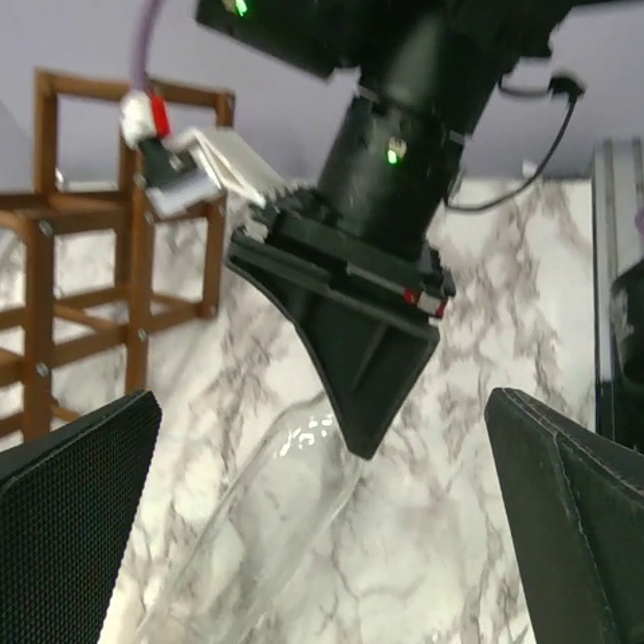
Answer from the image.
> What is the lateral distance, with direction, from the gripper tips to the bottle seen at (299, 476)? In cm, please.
2.0cm left
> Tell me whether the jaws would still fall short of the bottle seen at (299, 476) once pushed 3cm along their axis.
yep
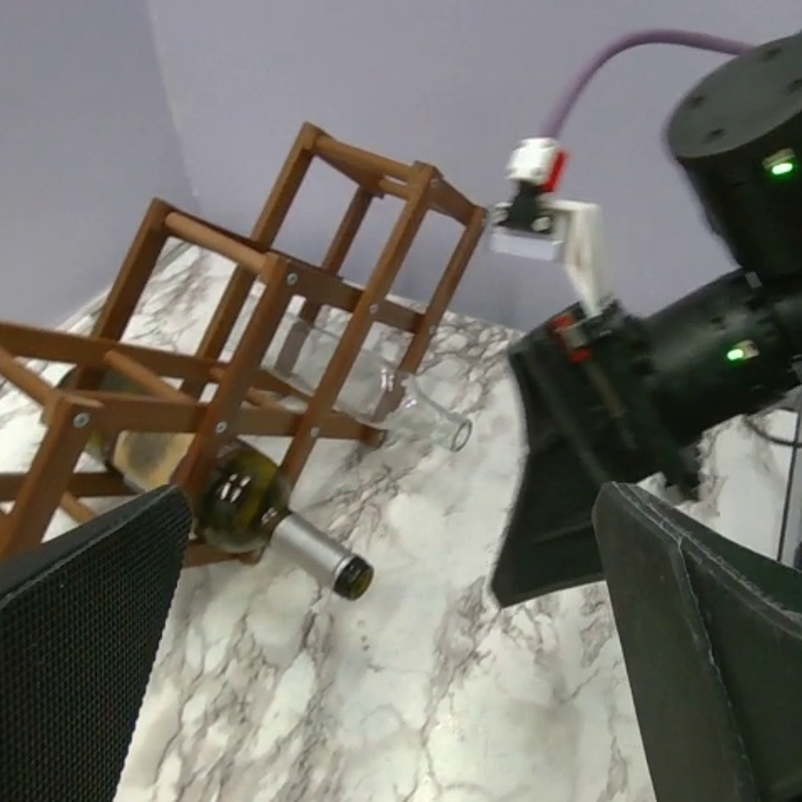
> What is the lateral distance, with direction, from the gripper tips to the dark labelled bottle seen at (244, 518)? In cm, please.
11.4cm left
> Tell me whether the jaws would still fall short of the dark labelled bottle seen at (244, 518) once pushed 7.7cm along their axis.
yep
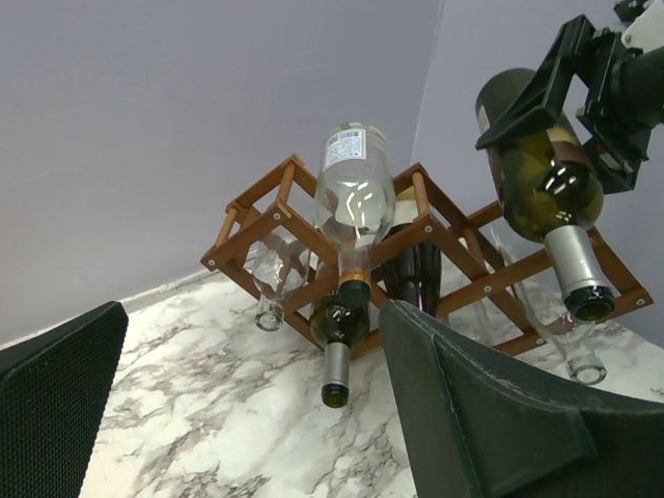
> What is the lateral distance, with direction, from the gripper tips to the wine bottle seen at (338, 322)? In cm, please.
8.5cm right
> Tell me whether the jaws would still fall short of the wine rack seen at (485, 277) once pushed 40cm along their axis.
nope
